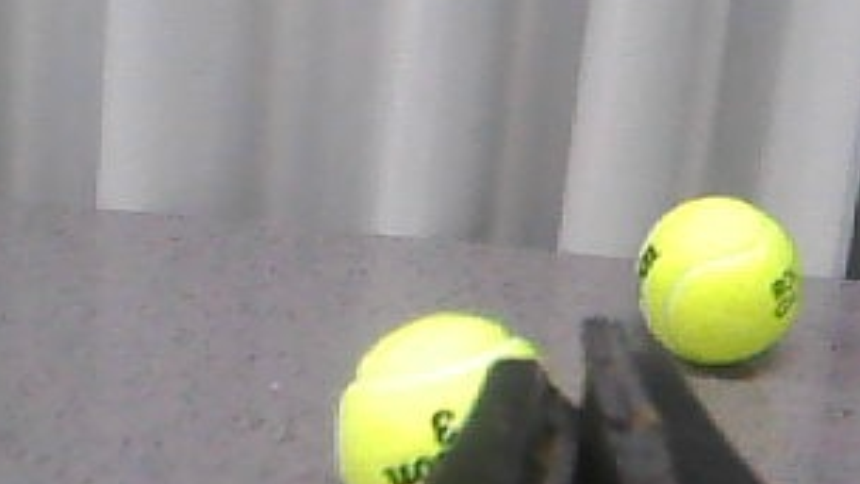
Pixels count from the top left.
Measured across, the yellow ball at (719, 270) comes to 6.5 centimeters.
